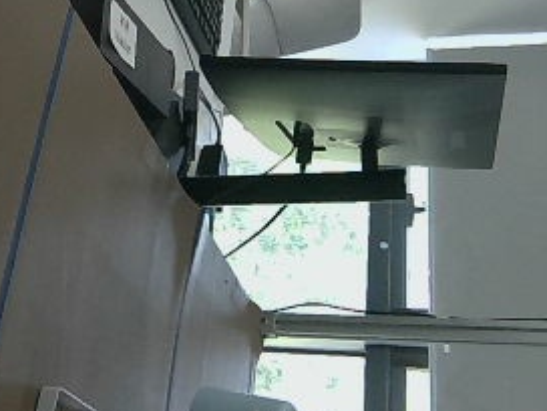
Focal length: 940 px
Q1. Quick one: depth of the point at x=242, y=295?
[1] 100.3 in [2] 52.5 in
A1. 2

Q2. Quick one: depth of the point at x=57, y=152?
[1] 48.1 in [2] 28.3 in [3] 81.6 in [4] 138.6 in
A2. 2

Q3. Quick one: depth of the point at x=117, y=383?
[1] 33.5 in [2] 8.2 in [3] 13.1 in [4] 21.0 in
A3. 1

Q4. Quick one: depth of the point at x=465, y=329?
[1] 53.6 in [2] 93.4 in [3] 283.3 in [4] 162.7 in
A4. 1

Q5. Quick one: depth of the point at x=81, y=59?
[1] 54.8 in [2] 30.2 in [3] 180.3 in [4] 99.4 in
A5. 2

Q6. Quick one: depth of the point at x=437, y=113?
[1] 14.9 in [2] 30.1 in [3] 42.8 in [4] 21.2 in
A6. 3

